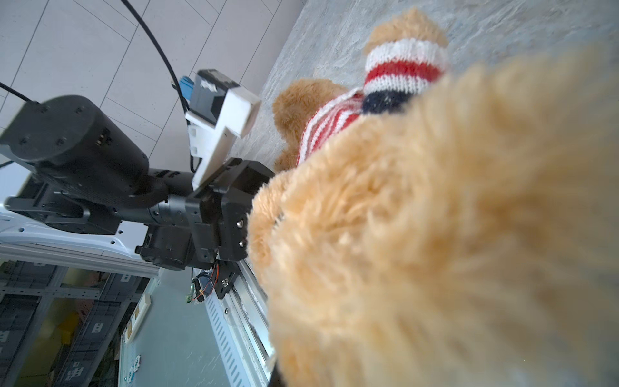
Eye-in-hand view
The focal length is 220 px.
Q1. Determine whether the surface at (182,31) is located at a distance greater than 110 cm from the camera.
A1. Nope

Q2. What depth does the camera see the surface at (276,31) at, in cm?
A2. I'd say 68.3 cm.

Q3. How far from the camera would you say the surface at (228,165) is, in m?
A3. Maybe 0.229 m.

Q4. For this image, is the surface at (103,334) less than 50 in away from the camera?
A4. Nope

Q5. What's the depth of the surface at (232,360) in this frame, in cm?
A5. Roughly 36.1 cm from the viewpoint.

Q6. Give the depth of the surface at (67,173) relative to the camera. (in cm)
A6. That's 15.4 cm.

